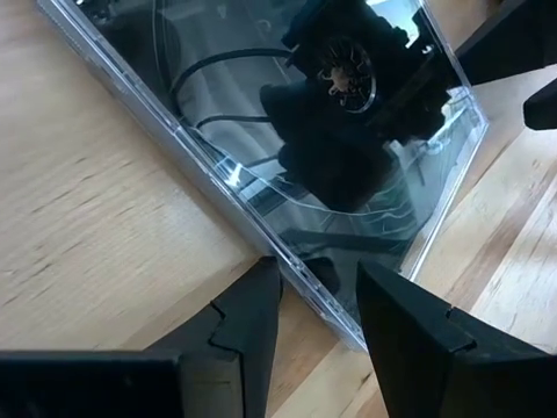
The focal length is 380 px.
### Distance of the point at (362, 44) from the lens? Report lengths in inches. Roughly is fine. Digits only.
5

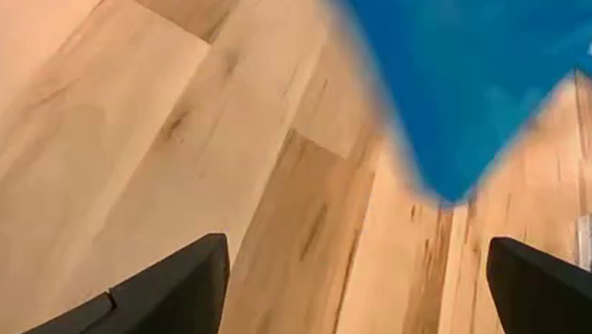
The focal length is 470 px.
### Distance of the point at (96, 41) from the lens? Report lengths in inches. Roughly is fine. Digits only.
7

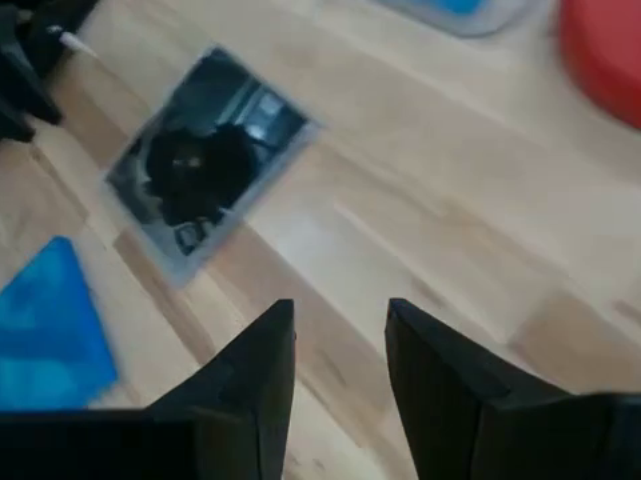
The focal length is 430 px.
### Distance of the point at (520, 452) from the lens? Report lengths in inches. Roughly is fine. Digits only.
2

